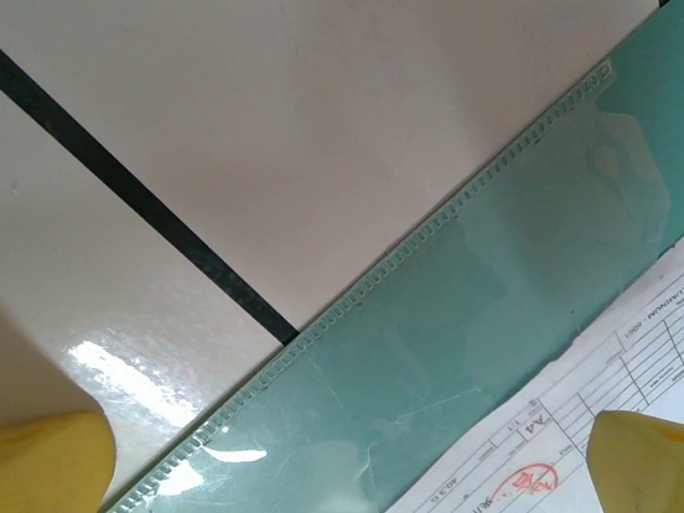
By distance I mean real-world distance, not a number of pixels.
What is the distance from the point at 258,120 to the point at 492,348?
0.075 m

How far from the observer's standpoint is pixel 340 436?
0.109m

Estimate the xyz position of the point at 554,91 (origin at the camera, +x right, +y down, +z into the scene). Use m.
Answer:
(0.041, -0.032, 0.094)

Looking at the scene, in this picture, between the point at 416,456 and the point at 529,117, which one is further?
the point at 416,456

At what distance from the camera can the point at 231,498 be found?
0.105 m

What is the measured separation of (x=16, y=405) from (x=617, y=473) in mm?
104

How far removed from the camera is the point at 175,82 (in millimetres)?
71

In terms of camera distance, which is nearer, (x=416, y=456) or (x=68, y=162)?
(x=68, y=162)

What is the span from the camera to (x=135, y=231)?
0.253ft

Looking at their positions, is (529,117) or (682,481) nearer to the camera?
(682,481)

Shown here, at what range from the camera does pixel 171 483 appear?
0.321ft

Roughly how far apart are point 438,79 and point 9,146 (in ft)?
0.220

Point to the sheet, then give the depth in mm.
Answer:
(640,366), 140 mm

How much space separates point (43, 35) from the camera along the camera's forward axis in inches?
2.49

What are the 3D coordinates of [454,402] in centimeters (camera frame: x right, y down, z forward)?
(2.7, 3.5, 11.8)

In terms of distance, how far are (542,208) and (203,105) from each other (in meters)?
0.071

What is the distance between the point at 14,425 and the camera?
8.2cm

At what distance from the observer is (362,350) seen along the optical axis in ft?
0.334

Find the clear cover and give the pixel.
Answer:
[503, 278]
